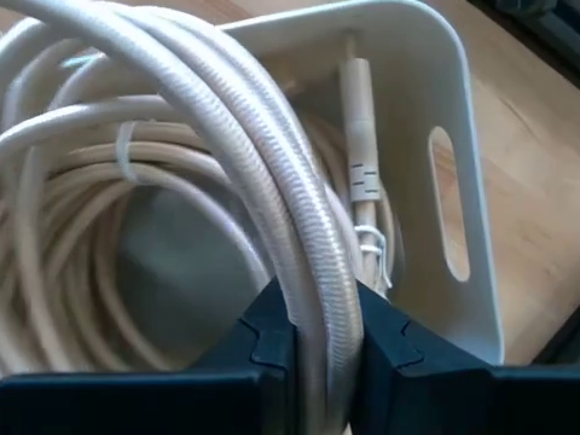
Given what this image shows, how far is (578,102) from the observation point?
0.666 feet

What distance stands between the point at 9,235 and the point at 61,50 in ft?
0.22

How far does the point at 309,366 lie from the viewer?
0.239 feet

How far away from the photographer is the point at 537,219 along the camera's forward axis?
214mm

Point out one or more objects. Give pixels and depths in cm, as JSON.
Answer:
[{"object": "white braided coil", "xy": [128, 169], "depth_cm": 12.2}]

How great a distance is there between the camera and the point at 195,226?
162 millimetres

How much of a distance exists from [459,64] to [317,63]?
0.04 m

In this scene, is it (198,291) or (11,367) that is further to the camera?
(198,291)

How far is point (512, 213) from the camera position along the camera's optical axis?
8.34 inches

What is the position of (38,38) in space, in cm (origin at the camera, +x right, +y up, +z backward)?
(-6.0, 4.3, -9.1)

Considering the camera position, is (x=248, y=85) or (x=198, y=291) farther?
(x=198, y=291)

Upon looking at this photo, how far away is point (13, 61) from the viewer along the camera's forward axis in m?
0.10

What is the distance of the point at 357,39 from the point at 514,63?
12.0 cm

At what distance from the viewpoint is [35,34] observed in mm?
90

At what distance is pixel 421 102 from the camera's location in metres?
0.14

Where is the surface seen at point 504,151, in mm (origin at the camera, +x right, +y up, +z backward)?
(112, 34, -205)

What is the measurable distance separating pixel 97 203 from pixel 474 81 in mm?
183

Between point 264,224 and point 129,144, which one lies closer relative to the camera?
point 264,224
